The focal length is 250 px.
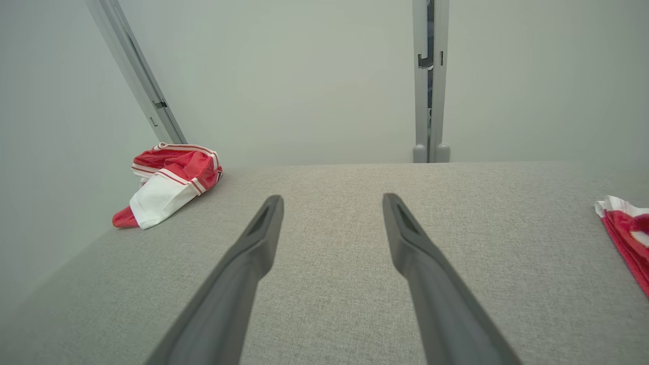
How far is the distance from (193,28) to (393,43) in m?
0.655

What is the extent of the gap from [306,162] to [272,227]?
2.892ft

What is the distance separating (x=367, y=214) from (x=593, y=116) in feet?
2.315

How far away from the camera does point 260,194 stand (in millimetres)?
461

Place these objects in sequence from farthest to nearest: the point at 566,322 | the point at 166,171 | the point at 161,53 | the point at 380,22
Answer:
the point at 161,53 > the point at 380,22 > the point at 166,171 > the point at 566,322

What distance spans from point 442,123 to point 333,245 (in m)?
0.602

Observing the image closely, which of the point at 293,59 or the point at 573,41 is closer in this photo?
the point at 573,41

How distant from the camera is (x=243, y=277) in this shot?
7.3 cm

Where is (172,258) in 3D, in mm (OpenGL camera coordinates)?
(-222, -112, -362)

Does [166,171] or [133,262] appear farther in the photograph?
[166,171]

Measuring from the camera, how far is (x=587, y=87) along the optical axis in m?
0.572

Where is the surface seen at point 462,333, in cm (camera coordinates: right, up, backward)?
(3.2, -3.5, -5.6)

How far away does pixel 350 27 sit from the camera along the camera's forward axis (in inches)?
26.74

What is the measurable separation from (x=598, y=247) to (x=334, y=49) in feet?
2.317

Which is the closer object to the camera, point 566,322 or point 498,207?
point 566,322

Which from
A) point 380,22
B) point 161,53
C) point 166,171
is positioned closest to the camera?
point 166,171

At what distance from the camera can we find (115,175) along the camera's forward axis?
2.675 ft

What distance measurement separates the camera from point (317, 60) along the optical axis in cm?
75.2

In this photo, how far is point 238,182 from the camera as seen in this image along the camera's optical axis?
530mm

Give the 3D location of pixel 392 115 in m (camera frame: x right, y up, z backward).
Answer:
(0.215, 0.206, -0.772)

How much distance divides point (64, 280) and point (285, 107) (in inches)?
27.69

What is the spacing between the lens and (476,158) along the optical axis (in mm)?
759

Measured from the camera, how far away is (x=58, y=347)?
0.288 meters
